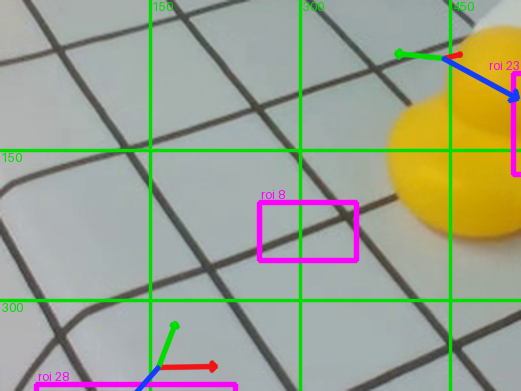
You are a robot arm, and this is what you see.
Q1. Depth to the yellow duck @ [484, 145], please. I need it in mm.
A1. 291

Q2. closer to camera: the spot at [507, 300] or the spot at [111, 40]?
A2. spot at [507, 300]

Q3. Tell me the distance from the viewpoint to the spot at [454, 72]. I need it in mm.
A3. 300

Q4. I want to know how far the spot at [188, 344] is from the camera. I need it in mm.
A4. 272

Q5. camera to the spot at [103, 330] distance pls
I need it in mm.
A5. 273

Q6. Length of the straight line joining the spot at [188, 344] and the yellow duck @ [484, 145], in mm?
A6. 87

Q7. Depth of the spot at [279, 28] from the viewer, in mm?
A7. 353

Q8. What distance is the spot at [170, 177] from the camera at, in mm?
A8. 308

